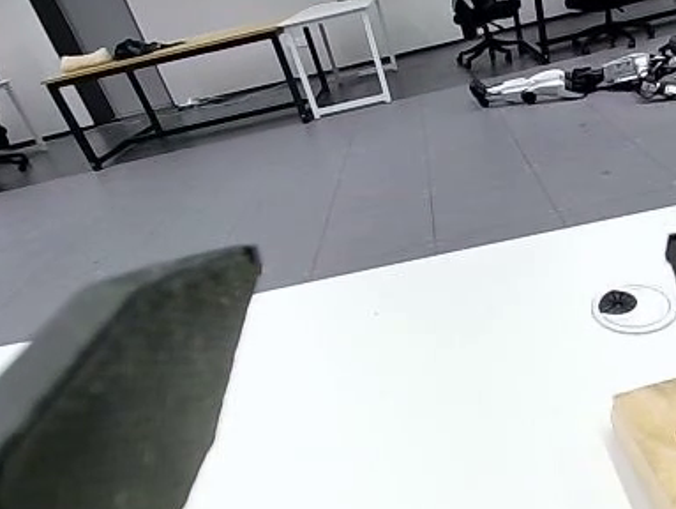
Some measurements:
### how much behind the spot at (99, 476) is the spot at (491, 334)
Approximately 33.7 centimeters.

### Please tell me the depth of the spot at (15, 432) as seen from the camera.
Approximately 5.5 centimeters.

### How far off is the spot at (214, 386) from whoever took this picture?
Approximately 8.7 centimeters.

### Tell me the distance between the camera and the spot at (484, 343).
Approximately 39.3 centimeters.

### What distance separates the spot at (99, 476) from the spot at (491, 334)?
Approximately 36.8 centimeters.

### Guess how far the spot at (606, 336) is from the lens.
Approximately 36.1 centimeters.

